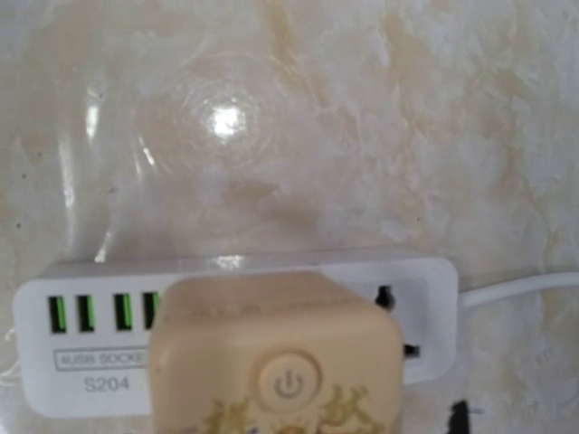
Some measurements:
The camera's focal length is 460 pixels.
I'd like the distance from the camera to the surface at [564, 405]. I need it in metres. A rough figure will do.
about 0.22 metres
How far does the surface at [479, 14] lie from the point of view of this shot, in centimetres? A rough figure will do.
about 20 centimetres
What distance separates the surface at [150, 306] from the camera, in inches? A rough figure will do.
about 6 inches
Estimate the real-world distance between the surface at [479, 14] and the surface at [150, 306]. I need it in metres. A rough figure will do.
about 0.19 metres
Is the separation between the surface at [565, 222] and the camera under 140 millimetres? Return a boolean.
false
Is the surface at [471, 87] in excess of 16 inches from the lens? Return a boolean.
false
